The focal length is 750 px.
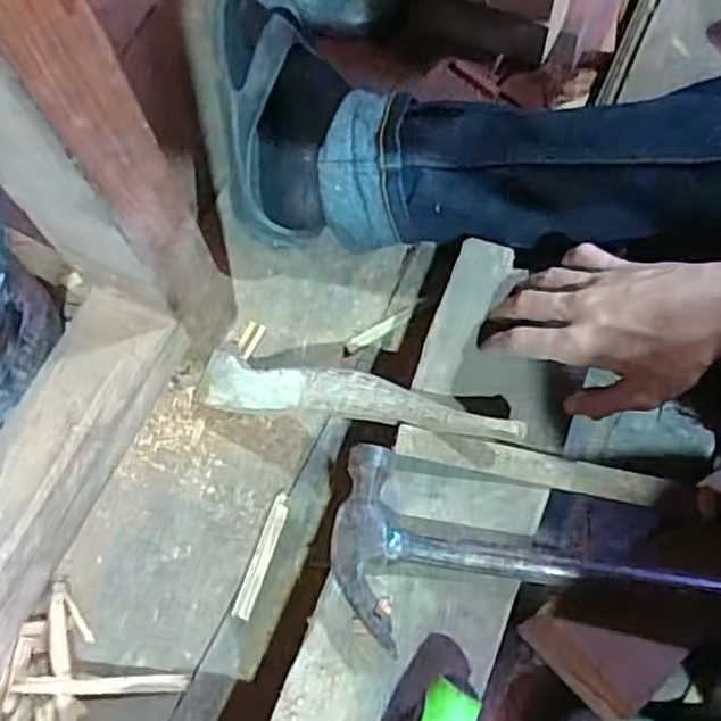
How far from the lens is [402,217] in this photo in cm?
59.8

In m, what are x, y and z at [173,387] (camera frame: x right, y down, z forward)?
(-0.158, 0.023, 0.632)

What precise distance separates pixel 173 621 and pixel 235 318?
25.5 cm

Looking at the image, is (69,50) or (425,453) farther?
(425,453)

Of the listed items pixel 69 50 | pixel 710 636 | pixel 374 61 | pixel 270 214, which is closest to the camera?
pixel 69 50

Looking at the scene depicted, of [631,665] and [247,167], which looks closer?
[631,665]

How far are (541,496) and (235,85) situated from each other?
445 millimetres

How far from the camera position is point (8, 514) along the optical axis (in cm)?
51.5

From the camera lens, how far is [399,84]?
76.4 cm

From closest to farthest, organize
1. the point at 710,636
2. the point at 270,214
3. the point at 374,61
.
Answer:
the point at 710,636
the point at 270,214
the point at 374,61

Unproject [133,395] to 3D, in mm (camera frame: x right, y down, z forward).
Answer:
(-167, 25, 548)

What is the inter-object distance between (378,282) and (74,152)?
0.326 metres

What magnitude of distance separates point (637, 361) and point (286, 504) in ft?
0.979

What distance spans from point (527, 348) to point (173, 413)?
0.309 meters

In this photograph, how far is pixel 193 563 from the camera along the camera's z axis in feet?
1.923

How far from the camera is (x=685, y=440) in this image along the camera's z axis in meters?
0.584

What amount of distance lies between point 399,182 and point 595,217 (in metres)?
0.149

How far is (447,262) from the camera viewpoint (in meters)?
0.646

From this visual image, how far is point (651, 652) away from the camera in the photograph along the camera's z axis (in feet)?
1.499

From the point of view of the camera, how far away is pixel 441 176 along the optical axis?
1.869 feet

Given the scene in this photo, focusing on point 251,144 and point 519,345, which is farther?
point 251,144

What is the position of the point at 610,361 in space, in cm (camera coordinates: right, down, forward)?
(14.6, 0.0, 43.6)

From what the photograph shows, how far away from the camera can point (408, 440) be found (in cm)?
49.9
